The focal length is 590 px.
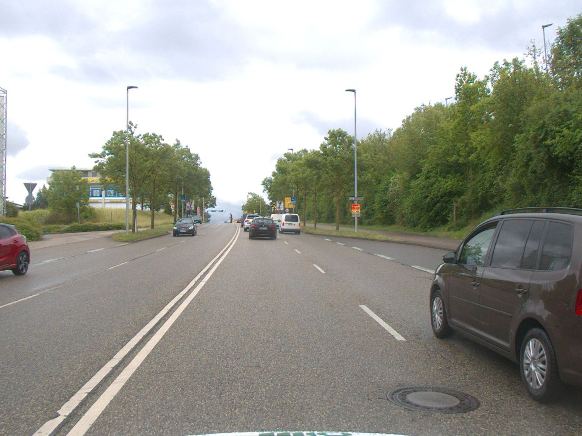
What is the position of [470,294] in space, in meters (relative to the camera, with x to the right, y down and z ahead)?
(2.07, 0.84, 6.84)

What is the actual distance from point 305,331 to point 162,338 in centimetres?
185

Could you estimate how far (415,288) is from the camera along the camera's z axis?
42.0 feet

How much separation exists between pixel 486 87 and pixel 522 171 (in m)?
11.3

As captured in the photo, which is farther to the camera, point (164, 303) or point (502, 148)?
point (502, 148)

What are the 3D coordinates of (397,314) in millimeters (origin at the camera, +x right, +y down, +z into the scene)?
(1681, 1461, 9371)

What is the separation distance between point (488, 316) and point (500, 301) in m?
0.24

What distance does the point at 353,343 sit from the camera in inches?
284

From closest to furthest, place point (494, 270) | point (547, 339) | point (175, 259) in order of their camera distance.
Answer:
1. point (547, 339)
2. point (494, 270)
3. point (175, 259)

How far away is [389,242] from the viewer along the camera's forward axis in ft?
108

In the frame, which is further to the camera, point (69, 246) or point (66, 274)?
point (69, 246)

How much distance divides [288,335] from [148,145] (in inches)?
1587

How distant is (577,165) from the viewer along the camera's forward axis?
23404 mm

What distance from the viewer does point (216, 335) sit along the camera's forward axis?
24.7 feet

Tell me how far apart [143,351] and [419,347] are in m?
3.21

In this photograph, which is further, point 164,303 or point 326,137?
point 326,137

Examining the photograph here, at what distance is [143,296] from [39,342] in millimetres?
4030

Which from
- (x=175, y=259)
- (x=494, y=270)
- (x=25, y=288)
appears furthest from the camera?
(x=175, y=259)

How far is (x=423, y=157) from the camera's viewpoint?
143ft

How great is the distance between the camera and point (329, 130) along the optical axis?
159ft

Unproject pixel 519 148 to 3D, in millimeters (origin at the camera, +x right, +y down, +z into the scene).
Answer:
(10398, -3015, 27031)

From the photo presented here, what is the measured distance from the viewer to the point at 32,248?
56.6 ft

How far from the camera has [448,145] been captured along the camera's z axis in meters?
40.7
